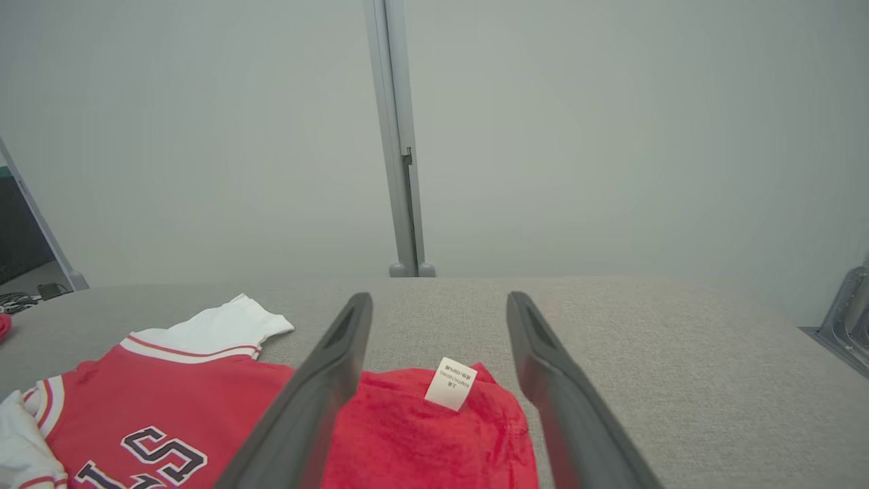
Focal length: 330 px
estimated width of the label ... 2.6 cm
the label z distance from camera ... 22.3 cm
